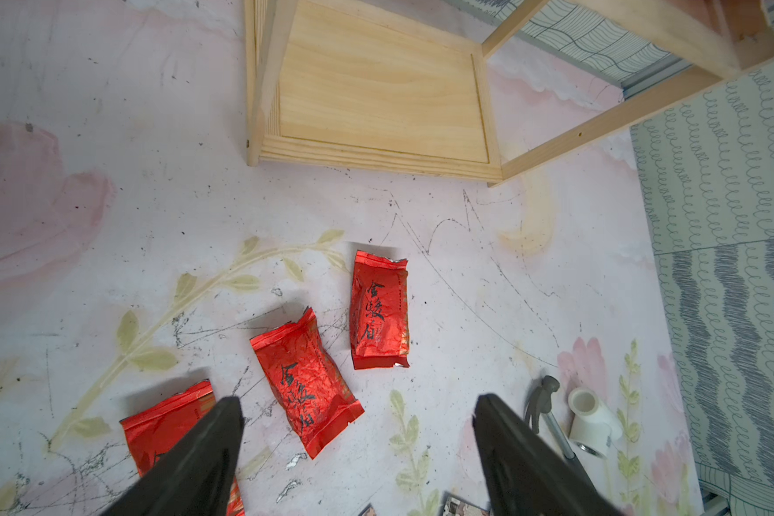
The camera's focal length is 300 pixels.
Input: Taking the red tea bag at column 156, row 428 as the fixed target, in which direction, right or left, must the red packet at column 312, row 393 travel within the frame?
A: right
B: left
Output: B
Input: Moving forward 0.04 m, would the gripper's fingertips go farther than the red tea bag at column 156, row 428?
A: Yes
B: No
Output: B
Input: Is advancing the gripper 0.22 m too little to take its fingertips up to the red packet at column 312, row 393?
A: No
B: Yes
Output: A
